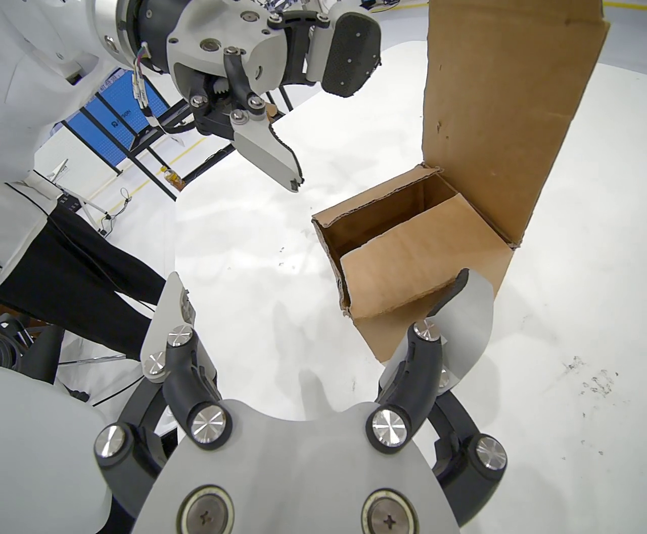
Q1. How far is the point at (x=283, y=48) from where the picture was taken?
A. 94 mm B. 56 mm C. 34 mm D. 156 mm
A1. D

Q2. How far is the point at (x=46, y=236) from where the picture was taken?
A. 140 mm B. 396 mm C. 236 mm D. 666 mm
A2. D

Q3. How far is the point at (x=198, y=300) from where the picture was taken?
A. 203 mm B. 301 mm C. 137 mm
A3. B

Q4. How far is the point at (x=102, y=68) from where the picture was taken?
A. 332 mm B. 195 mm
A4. B

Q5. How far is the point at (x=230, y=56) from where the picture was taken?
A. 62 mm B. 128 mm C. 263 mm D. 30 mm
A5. B

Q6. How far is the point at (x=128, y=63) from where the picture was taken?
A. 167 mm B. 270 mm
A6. A

